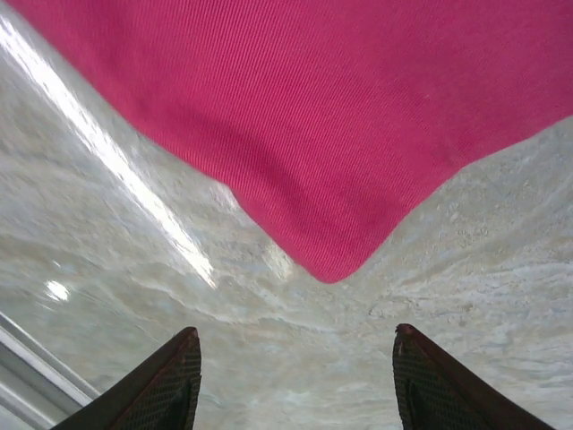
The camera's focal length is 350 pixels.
The pants at pixel (339, 134) is it farther from camera than the spot at pixel (274, 265)?
No.
Tell me the distance between the pants at pixel (339, 134) and the spot at pixel (185, 280). Roughly is fine. Reply in plain English.
They're about 12 centimeters apart.
In this picture, how far from the camera is the spot at pixel (222, 131)? Roughly is fine. Reply in plain English.
The depth is 16 centimeters.
Please compare the spot at pixel (235, 278) and the spot at pixel (430, 116) and say which is nearer to the camera. Reply in plain English.
the spot at pixel (430, 116)
